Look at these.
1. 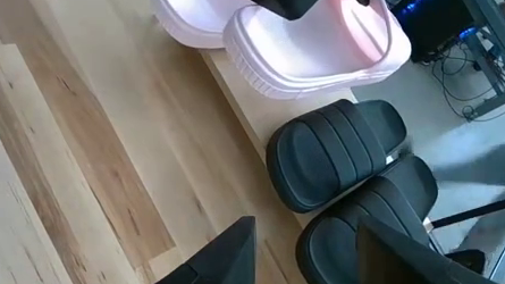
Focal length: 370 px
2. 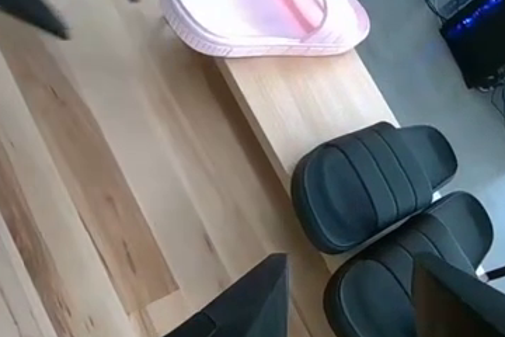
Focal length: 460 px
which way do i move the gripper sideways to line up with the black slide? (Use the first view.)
right
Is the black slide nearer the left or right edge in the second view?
right
